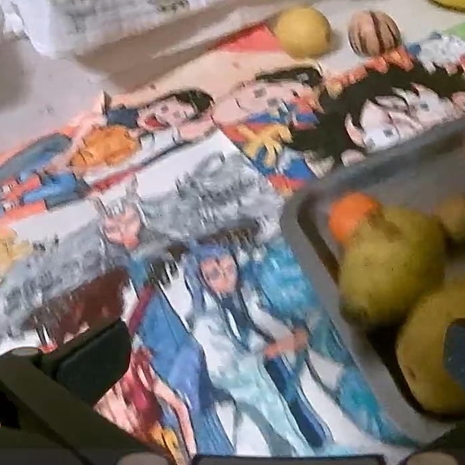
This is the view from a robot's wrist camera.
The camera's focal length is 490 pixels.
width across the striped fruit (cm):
5.2
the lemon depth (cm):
48.2
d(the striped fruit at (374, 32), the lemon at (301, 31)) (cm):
7.5
